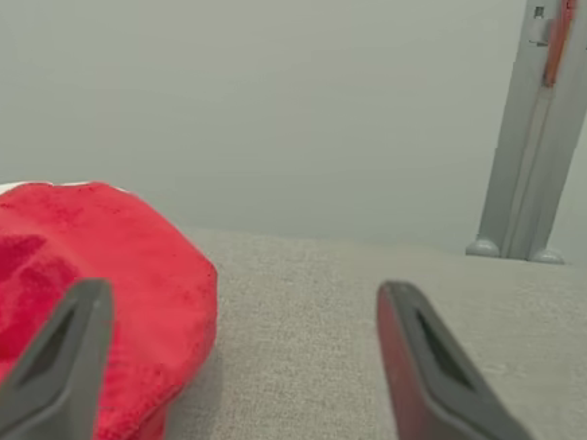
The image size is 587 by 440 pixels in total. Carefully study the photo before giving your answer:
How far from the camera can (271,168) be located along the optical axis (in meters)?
0.796

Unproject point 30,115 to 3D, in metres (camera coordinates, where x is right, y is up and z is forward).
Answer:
(-0.325, 0.132, 0.796)

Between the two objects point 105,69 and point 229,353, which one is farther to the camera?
point 105,69

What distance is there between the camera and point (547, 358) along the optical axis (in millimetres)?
356

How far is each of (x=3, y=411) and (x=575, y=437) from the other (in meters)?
0.287

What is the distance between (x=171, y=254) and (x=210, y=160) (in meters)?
0.499

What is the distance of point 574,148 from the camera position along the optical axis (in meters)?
0.748

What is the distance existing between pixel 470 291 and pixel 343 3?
1.320ft

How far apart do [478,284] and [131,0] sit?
0.508 m

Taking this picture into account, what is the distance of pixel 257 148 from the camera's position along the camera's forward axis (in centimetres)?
78.8

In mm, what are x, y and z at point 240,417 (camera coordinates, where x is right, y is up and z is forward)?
(-24, -91, 297)

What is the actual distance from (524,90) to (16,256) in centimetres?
61.4

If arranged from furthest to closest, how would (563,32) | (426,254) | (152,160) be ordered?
(152,160)
(563,32)
(426,254)

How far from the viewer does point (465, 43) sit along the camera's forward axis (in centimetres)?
72.2

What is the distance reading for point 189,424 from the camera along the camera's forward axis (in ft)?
0.950

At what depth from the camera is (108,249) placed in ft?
0.997

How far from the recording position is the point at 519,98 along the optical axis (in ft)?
2.431

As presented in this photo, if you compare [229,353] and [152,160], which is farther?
[152,160]

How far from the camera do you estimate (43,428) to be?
72 mm

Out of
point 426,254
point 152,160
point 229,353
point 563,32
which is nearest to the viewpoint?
point 229,353

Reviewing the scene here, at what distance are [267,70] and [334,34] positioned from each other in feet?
0.270

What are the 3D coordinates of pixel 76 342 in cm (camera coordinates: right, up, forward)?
(-2.9, -1.6, 8.5)
